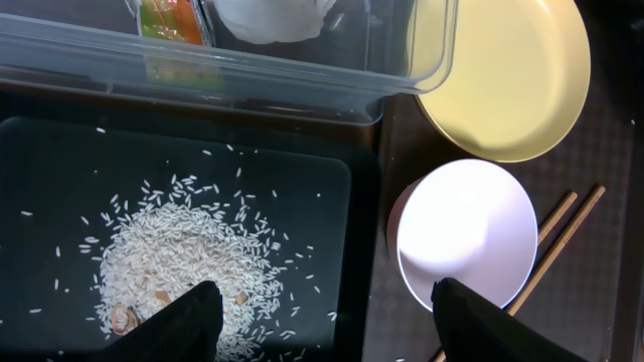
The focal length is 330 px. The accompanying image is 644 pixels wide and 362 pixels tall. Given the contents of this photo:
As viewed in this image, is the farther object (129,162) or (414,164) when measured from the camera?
(414,164)

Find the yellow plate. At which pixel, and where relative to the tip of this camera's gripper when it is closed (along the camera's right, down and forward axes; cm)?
(513,80), offset (17.8, -12.8, 20.8)

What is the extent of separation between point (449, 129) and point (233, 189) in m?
0.19

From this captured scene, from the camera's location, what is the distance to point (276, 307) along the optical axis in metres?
0.25

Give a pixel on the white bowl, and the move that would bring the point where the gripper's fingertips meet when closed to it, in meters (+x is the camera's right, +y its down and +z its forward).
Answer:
[468,231], offset (0.127, 0.010, 0.191)

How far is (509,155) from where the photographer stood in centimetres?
29.2

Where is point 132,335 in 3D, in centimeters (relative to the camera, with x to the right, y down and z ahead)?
(-3.7, 3.0, 6.2)

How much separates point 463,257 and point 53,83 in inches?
13.35

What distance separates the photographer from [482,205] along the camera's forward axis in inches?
11.00

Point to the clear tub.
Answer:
[202,70]

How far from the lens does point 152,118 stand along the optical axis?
0.748 feet

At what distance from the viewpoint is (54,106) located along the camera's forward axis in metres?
0.21

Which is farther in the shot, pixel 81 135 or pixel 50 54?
pixel 81 135

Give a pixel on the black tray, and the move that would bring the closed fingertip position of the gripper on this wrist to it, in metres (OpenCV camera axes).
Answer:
[60, 181], offset (-0.179, -0.034, 0.125)

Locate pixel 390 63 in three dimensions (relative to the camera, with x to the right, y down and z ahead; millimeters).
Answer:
(55, -99, 273)

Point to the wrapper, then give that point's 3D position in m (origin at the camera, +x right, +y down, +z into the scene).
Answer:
[173, 19], at (-0.099, -0.106, 0.212)

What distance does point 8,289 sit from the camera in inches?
8.41

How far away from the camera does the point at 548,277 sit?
31.5cm

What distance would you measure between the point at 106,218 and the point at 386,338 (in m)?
0.24

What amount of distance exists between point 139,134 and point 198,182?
5.3cm

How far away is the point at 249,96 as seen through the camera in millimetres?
240

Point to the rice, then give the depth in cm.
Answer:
(186, 262), 23.5 cm

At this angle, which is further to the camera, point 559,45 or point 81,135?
point 559,45
